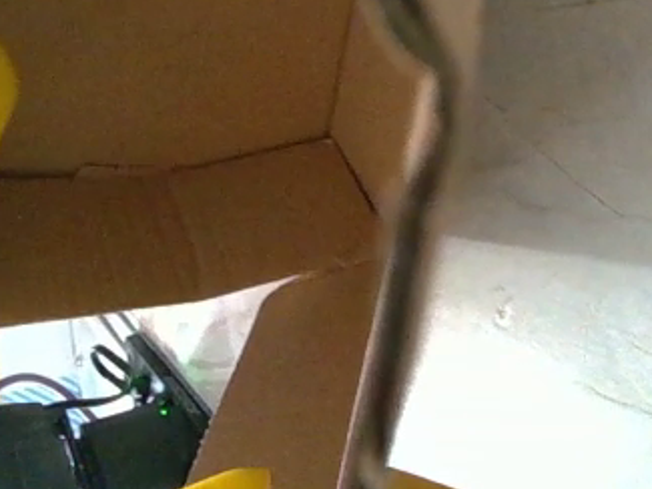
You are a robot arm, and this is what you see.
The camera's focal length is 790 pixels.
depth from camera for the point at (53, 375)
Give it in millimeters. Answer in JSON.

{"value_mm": 811}

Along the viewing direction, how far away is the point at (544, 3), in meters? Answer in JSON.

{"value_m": 0.194}

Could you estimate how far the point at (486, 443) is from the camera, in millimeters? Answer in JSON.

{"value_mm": 253}

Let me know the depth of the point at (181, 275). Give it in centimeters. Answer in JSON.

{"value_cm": 24.2}

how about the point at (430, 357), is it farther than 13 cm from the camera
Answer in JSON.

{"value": true}

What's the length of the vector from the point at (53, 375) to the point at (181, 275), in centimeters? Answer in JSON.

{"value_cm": 63.0}

